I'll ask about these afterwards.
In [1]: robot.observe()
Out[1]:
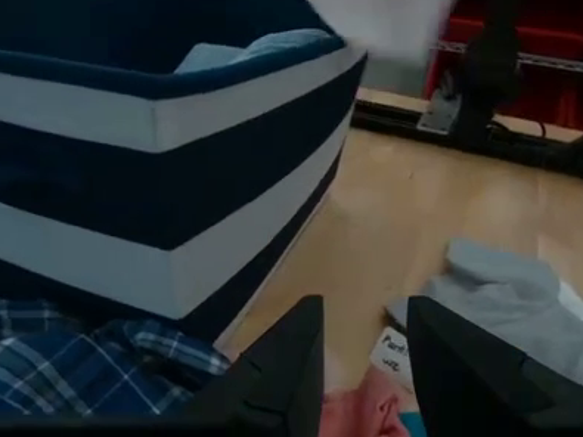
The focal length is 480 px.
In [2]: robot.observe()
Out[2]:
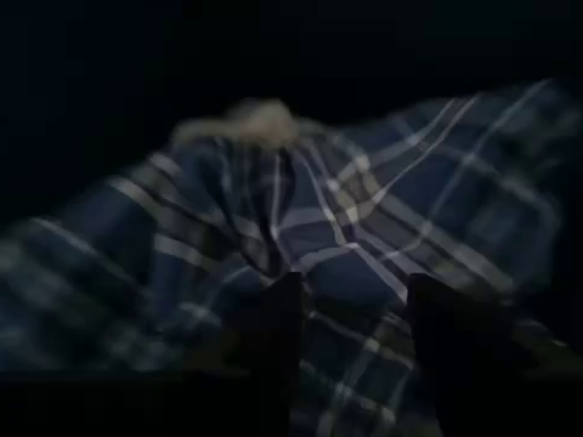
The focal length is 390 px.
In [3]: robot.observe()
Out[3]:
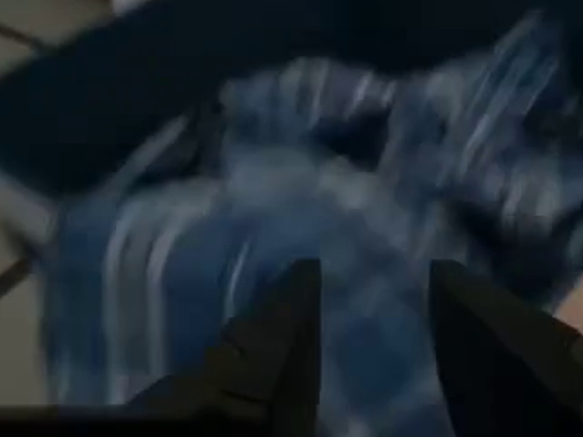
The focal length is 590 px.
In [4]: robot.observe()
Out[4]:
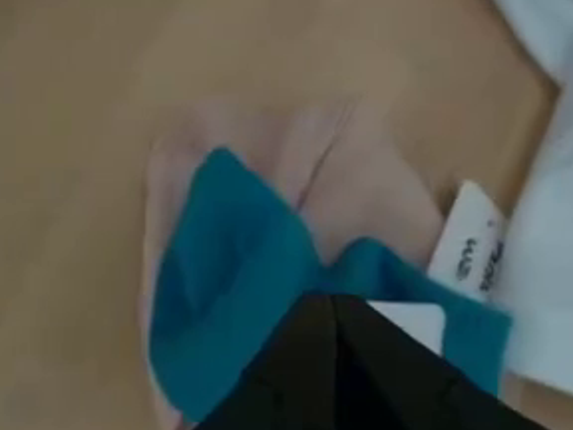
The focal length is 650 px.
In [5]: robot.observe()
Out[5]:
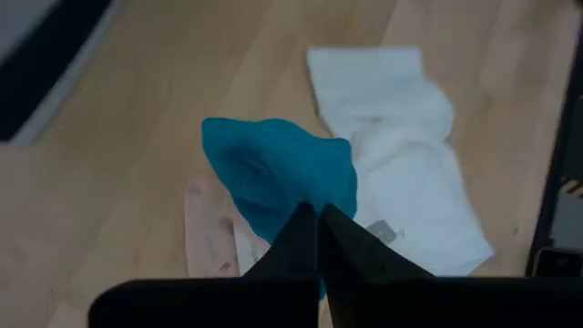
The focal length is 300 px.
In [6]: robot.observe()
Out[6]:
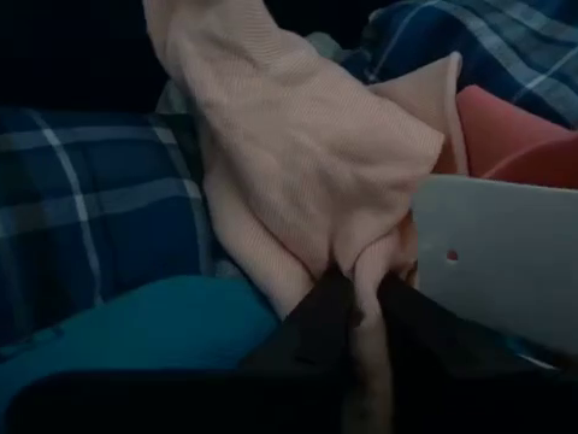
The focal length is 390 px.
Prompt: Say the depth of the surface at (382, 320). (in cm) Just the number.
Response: 8.7

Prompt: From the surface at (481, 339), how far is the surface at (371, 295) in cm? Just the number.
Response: 2.9

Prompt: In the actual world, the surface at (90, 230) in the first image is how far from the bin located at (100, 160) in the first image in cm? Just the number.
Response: 5.9

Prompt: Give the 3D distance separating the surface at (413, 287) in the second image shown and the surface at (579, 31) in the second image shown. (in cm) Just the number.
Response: 14.7

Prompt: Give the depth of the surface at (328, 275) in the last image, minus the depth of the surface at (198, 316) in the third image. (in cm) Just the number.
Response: -10.4

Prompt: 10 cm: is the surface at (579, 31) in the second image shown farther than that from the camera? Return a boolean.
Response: true

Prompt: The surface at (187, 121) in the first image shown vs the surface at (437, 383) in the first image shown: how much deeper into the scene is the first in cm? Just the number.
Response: 14.6

